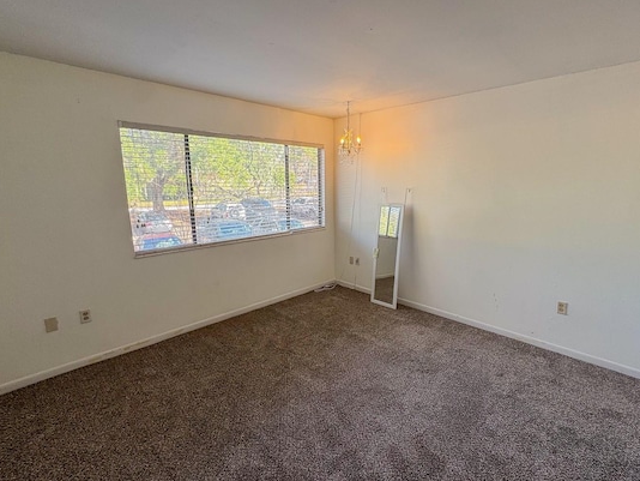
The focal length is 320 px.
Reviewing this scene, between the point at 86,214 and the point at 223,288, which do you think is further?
the point at 223,288

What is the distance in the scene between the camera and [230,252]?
360 centimetres

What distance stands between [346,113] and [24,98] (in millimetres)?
2942

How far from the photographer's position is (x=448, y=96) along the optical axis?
123 inches

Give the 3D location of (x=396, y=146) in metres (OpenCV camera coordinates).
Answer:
(0.89, -1.09, 3.69)

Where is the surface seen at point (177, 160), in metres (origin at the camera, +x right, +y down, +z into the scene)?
(-1.32, -0.76, 3.13)

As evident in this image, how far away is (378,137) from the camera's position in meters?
3.86

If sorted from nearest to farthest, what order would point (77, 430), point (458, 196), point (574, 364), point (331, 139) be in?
point (77, 430) < point (574, 364) < point (458, 196) < point (331, 139)

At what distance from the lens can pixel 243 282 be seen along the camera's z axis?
3759mm

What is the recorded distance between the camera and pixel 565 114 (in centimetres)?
246

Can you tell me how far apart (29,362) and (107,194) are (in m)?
1.37

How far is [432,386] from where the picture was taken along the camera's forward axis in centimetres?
235

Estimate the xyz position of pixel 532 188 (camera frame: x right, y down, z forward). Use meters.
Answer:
(1.88, -0.46, 2.72)

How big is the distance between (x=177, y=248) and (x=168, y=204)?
428 mm

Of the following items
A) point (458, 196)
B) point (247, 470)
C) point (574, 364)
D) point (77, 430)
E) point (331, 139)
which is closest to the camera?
point (247, 470)

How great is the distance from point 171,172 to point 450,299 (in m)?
3.09

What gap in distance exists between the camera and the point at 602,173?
2336 millimetres

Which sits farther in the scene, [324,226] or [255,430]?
[324,226]

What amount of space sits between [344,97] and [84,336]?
3123 millimetres

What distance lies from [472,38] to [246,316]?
3264mm

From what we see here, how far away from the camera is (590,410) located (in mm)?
2023

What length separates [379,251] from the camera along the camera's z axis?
398 centimetres
